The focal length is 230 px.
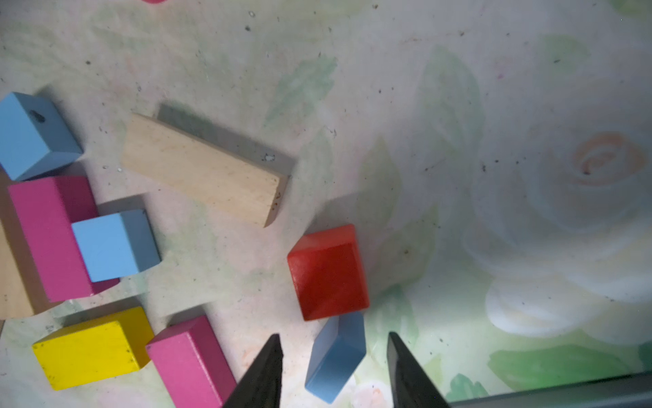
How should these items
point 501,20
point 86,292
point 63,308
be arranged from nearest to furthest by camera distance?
point 501,20 < point 86,292 < point 63,308

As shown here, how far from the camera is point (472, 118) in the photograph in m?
0.11

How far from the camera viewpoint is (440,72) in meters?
0.10

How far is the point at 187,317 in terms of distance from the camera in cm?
13.4

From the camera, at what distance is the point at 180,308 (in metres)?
0.13

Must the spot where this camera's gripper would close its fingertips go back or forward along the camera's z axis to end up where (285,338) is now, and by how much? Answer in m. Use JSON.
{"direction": "forward", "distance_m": 0.036}

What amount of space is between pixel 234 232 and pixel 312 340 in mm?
72

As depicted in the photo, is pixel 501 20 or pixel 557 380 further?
pixel 557 380

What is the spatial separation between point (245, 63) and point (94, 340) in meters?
0.16

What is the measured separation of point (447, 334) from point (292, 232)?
0.322 feet

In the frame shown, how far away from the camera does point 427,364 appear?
128 mm

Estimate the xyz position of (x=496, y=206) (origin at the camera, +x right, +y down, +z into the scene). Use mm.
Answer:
(82, -2, 112)

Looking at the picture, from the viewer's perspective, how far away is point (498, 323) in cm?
12.1

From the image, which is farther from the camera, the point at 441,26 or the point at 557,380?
the point at 557,380

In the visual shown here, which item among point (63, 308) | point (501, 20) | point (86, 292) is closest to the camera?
point (501, 20)

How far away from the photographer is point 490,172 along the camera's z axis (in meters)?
0.11

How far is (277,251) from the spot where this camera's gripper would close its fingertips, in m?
0.05

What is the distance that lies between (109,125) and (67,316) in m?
0.11

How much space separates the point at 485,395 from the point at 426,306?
2.42 inches

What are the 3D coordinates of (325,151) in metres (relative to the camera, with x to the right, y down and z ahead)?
(-0.002, -0.028, 0.114)

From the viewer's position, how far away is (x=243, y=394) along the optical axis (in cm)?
6.5

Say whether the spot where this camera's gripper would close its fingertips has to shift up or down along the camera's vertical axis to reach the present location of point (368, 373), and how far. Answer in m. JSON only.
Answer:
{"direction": "down", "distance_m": 0.035}

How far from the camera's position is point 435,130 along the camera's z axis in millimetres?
109

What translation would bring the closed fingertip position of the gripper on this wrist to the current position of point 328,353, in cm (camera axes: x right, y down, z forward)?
(-0.1, 0.7, 0.5)

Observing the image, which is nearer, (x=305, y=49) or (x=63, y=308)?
(x=305, y=49)

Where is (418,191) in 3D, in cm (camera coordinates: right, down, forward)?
(4.4, -0.9, 11.4)

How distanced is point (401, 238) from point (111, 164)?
159mm
